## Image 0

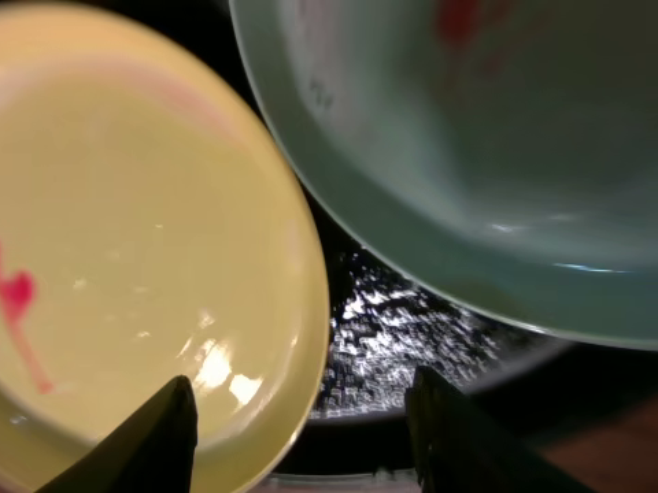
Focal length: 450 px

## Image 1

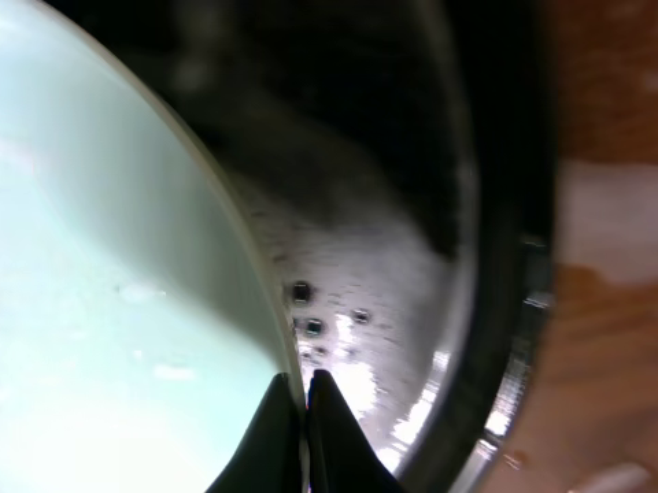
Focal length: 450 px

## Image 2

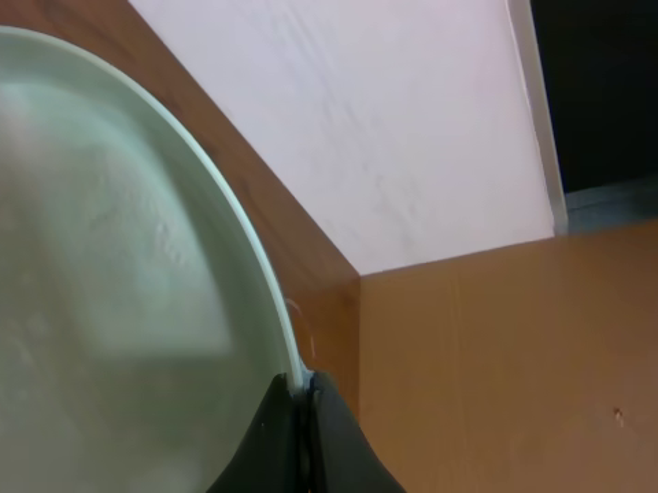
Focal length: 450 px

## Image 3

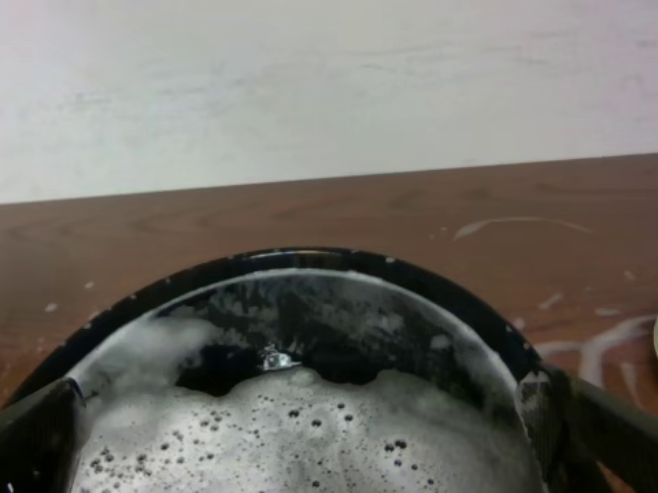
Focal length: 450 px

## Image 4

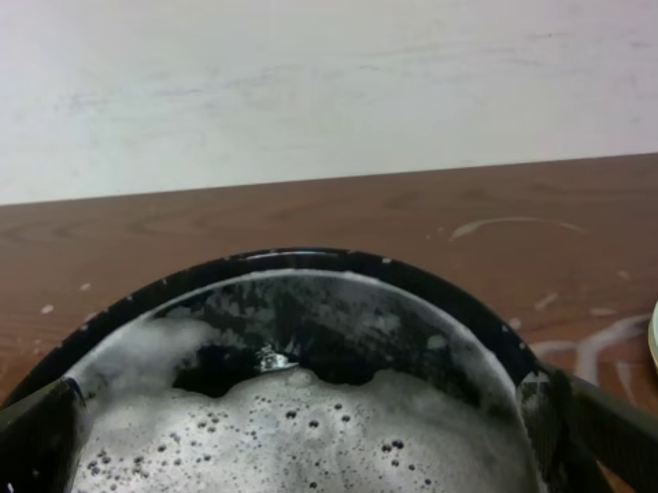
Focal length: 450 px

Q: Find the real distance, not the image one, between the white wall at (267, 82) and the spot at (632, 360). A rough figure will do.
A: 48 centimeters
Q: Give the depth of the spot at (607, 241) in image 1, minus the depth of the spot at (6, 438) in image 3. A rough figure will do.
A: 7 centimeters
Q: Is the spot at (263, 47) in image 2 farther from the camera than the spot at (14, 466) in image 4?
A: yep
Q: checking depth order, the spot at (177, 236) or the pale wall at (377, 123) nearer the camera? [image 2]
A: the spot at (177, 236)
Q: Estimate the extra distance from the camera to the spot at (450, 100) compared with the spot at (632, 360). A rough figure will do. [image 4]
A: 26 centimeters
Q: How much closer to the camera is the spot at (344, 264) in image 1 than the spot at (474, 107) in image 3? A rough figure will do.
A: 43 centimeters
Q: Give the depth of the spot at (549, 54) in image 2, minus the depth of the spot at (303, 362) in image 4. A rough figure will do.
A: 24 centimeters
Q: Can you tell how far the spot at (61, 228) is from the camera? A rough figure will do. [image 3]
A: 58 centimeters
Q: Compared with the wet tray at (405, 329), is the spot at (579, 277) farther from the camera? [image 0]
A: nope
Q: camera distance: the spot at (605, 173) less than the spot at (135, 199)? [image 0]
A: yep
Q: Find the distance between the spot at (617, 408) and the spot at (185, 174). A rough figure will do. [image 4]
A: 63 centimeters
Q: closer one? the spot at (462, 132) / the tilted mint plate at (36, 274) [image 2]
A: the tilted mint plate at (36, 274)
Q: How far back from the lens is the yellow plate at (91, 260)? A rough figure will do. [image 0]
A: 17 centimeters
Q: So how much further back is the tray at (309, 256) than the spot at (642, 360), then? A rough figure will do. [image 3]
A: 11 centimeters
